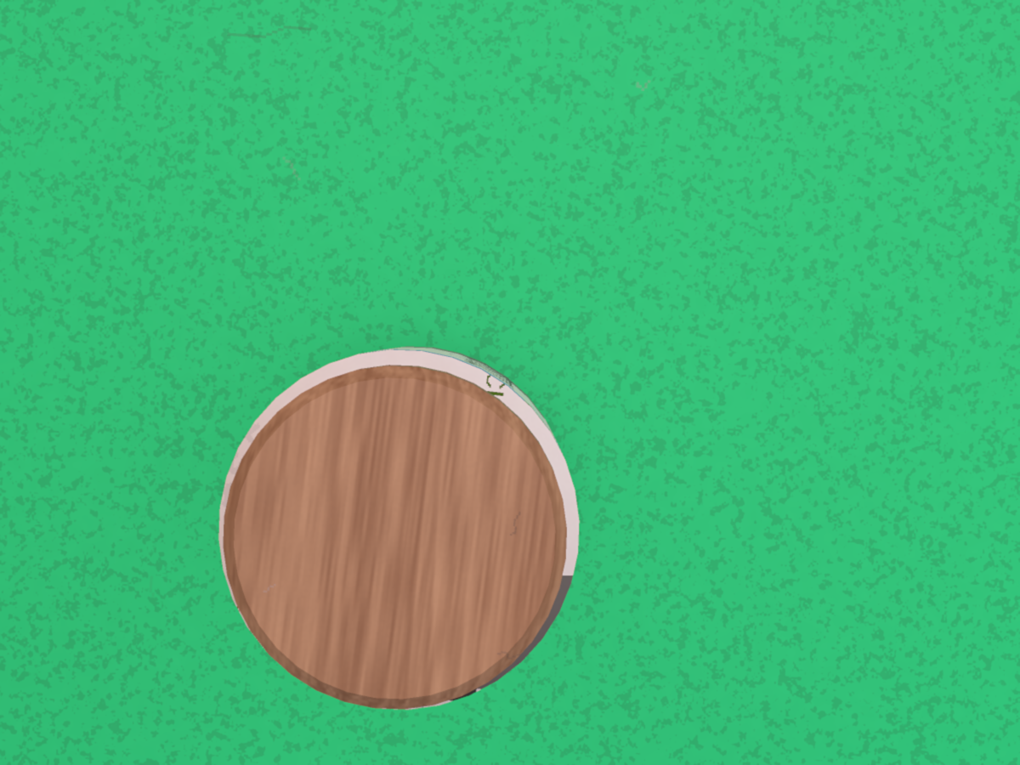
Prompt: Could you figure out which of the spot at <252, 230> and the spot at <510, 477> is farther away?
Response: the spot at <252, 230>

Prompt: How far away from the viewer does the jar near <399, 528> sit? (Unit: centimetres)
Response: approx. 47.0 cm

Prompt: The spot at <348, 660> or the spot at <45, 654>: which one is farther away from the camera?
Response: the spot at <45, 654>

